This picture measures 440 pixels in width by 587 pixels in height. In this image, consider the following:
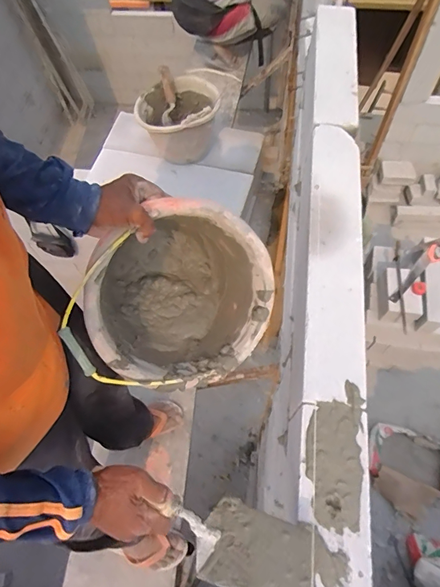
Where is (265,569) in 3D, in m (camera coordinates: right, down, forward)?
(0.056, 0.339, 0.495)

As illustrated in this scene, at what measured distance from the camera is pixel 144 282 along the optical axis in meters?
0.753

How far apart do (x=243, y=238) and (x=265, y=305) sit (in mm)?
117

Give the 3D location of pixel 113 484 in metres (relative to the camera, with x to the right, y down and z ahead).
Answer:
(-0.127, 0.226, 0.477)

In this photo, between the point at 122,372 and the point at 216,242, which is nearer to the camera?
the point at 122,372

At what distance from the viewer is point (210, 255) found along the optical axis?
29.78 inches

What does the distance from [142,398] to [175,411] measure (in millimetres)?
119

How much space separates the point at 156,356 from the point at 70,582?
904 millimetres

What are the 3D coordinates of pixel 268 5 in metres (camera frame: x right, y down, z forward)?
(0.255, -1.506, 2.112)

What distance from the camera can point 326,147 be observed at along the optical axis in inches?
35.01

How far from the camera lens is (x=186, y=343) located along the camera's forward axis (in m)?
0.714

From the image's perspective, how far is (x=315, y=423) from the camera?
2.037 feet

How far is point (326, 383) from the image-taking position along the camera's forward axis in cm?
64.0

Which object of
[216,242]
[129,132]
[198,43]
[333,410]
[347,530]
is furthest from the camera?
[198,43]

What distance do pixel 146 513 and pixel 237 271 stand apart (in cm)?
39.1

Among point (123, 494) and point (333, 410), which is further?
point (333, 410)

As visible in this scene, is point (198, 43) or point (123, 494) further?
point (198, 43)

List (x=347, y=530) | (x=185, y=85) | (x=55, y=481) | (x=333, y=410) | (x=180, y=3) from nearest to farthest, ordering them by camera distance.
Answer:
(x=55, y=481) → (x=347, y=530) → (x=333, y=410) → (x=185, y=85) → (x=180, y=3)

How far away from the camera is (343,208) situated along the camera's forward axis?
0.802m

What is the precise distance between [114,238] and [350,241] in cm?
45.2

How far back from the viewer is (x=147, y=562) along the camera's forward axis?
3.646ft

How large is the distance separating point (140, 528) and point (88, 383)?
0.382 meters

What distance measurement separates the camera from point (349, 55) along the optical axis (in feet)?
3.238
